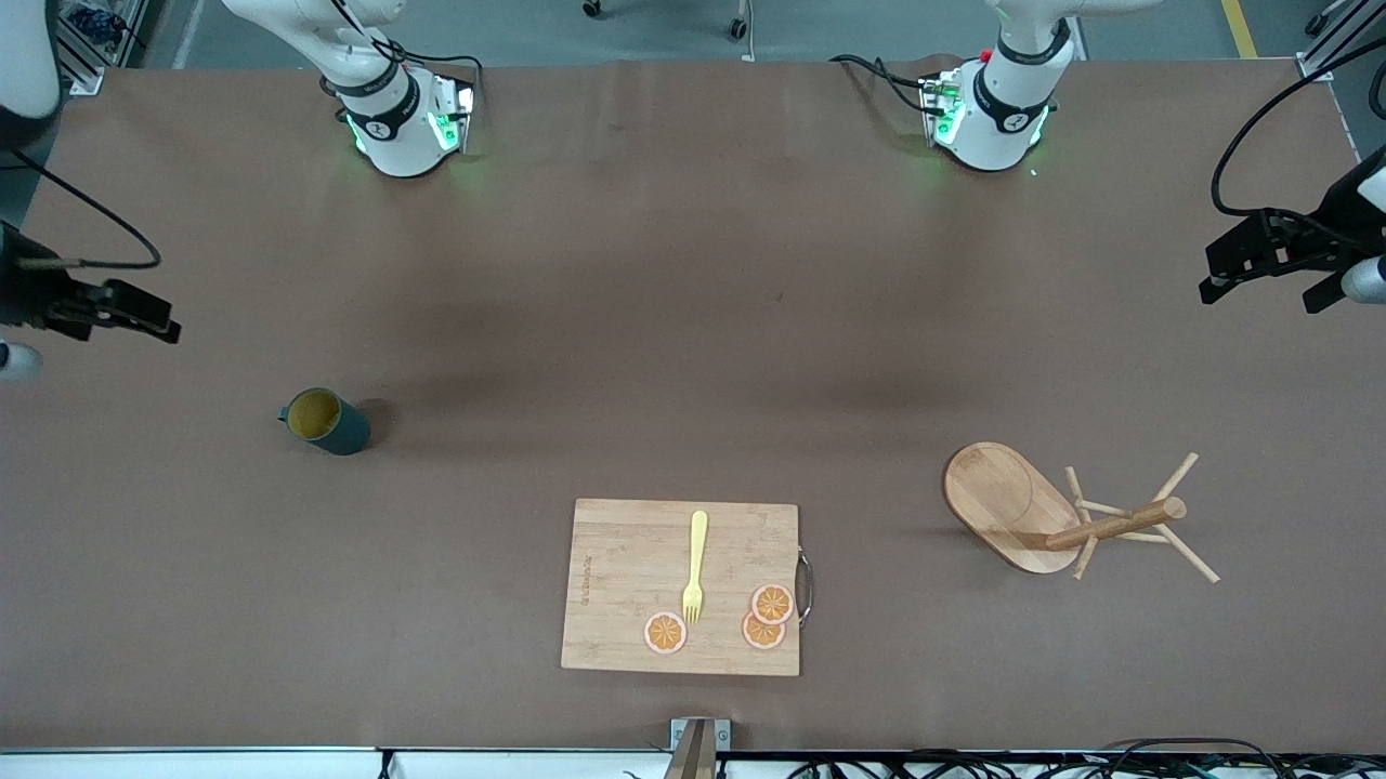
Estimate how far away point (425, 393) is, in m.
1.146
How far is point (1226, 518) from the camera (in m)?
1.050
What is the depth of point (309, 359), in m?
1.168
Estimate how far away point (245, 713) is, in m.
0.980
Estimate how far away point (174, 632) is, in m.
1.017
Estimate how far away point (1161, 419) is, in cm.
111.1
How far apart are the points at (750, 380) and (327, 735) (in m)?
0.784
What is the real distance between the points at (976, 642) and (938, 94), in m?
0.951
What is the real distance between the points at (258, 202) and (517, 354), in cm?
57.2
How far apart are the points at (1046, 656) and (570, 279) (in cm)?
92.2
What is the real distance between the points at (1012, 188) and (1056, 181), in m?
0.082
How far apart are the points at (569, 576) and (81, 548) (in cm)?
73.0
